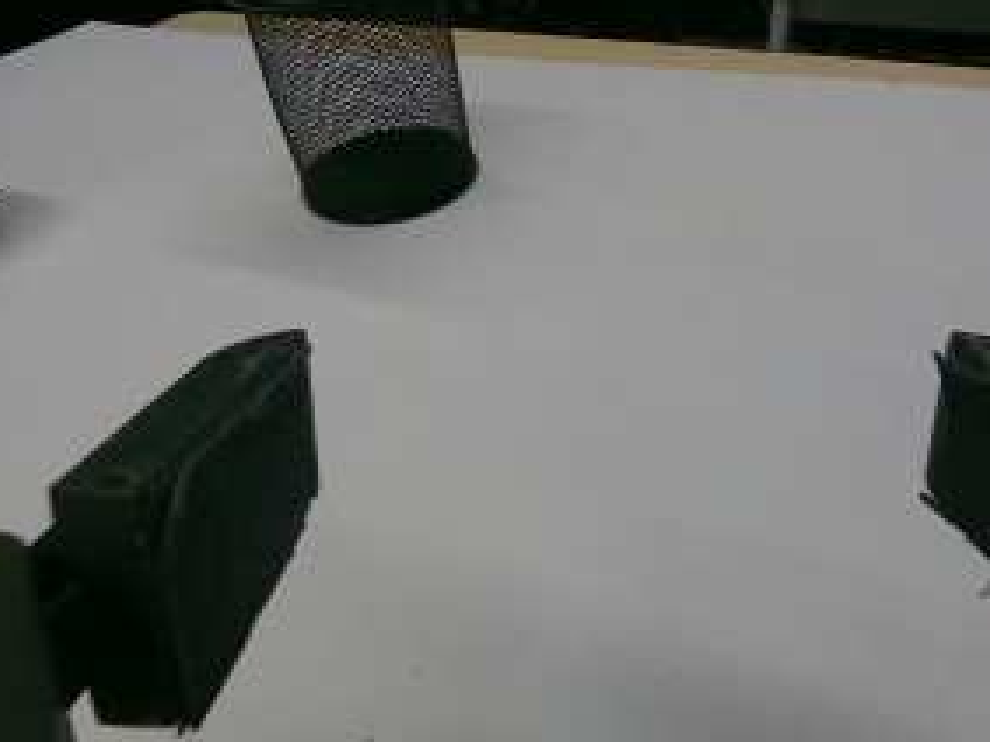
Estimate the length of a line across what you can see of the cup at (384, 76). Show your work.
True span ≈ 7.7 cm
Edge pixels: (271, 93), (458, 65)
Apparent span = sqrt((458 - 271)^2 + (93 - 65)^2) = 189 px
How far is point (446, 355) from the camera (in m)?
0.261
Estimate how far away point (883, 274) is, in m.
0.278
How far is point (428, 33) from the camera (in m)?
0.299
